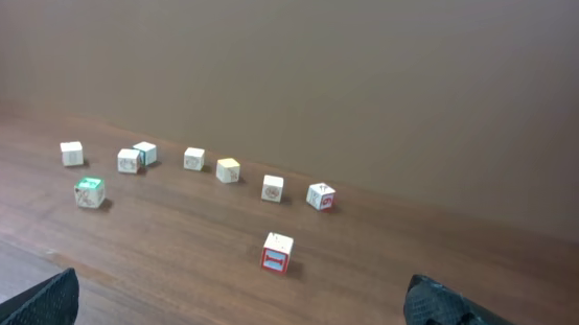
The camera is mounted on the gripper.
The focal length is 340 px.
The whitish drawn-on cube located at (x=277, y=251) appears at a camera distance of 14.8 inches.
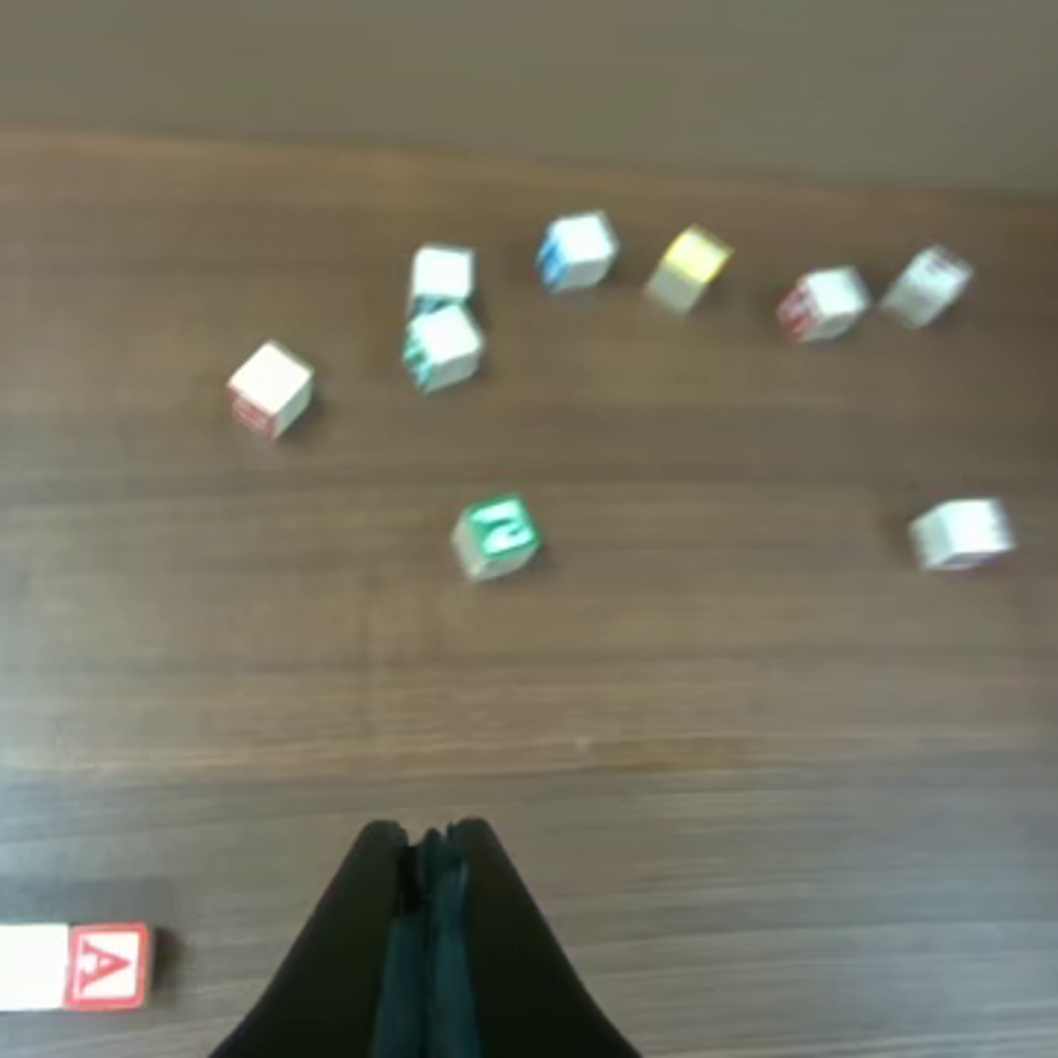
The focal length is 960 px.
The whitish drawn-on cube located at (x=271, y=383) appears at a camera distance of 18.9 inches.
